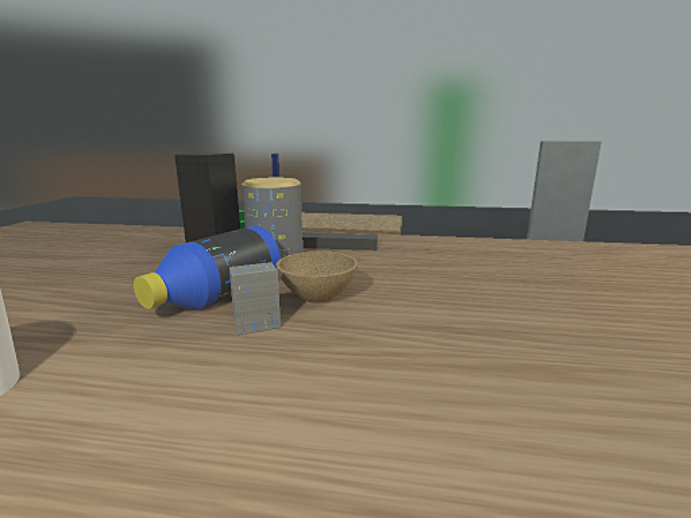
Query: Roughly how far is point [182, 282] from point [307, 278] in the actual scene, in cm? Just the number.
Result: 11
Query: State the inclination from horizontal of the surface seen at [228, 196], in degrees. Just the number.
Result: 90
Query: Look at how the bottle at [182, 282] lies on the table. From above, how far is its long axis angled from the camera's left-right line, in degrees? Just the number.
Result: 57
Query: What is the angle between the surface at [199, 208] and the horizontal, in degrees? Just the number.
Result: 90
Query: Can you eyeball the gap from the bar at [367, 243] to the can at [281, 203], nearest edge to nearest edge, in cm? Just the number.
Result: 3
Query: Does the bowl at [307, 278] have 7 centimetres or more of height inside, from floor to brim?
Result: nope
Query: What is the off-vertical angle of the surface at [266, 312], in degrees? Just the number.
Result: 0
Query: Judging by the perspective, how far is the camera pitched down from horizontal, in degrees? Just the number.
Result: 18
